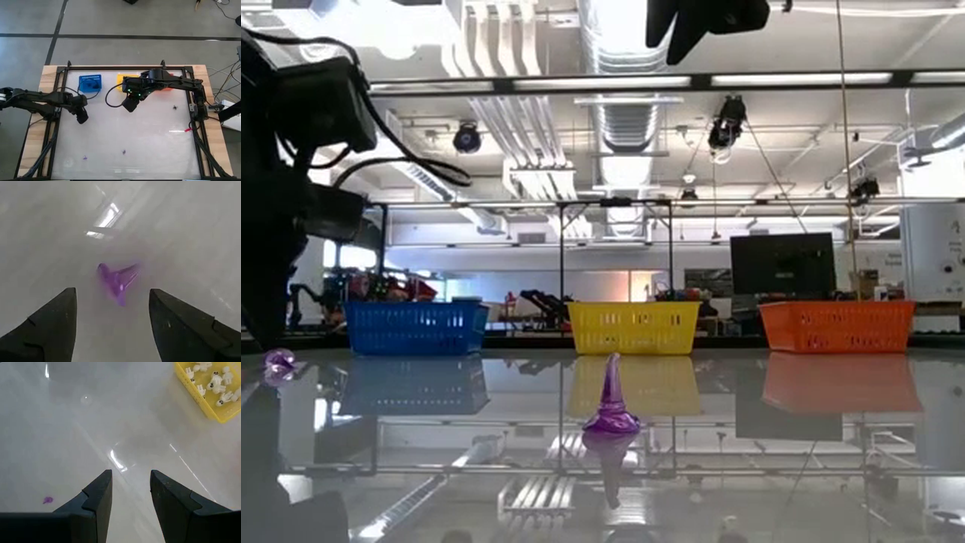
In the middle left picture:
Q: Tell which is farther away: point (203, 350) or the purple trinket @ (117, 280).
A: I'd go with the purple trinket @ (117, 280).
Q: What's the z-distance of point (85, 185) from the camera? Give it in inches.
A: It's about 4.5in away.
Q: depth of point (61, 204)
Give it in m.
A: Looks like 0.112m.
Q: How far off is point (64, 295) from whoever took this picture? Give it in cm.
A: Roughly 9.5cm from the viewpoint.
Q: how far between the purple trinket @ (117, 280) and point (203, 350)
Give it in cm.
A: Straight line: 6.5cm.
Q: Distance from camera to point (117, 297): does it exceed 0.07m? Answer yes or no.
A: Yes.
